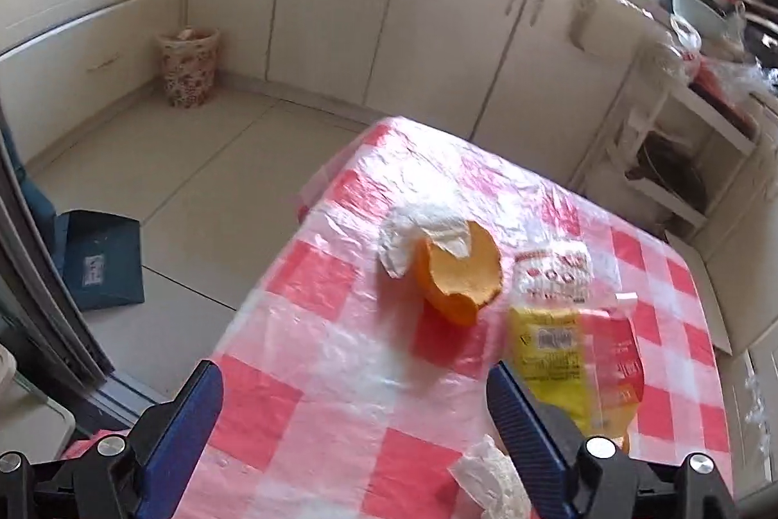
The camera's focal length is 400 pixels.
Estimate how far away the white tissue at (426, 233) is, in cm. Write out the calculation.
Physical size ≈ 7.5 cm
Endpoints: (378, 248), (466, 221)
Size in pixels = √((466 − 378)² + (248 − 221)²) = 92 px
Distance from the camera = focal length × physical size / size in pixels = 400 × 7.5 / 92 = 32.6 cm
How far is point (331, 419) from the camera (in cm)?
22.2
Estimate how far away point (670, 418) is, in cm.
25.9
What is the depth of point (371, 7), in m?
1.01
